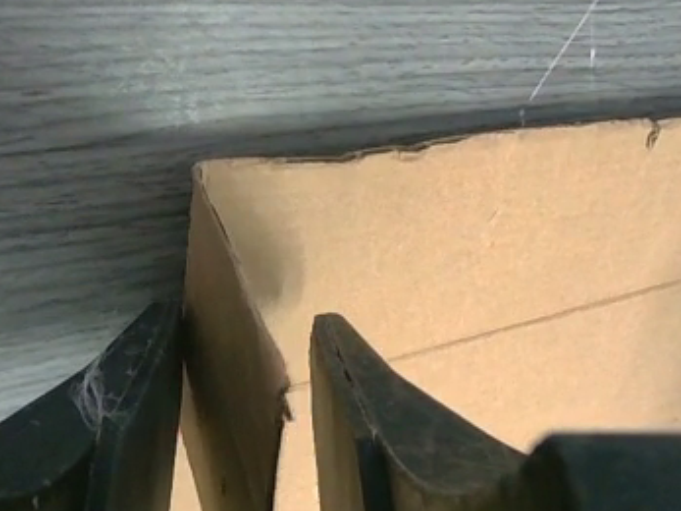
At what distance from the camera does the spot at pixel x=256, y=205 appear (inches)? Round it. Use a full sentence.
From where the picture was taken, the spot at pixel x=256, y=205 is about 6 in away.

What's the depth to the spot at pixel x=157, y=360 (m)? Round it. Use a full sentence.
Seen from the camera, the spot at pixel x=157, y=360 lies at a depth of 0.11 m.

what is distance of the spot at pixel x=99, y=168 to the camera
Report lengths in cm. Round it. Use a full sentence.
Along the camera's viewing axis, the spot at pixel x=99, y=168 is 13 cm out.

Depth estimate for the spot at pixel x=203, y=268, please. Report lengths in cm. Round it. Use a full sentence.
Looking through the camera, the spot at pixel x=203, y=268 is about 14 cm away.

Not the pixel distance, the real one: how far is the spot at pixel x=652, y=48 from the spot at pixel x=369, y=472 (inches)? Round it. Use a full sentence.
The 3D distance between the spot at pixel x=652, y=48 and the spot at pixel x=369, y=472 comes to 6 in.

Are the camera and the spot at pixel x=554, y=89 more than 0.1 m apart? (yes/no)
yes

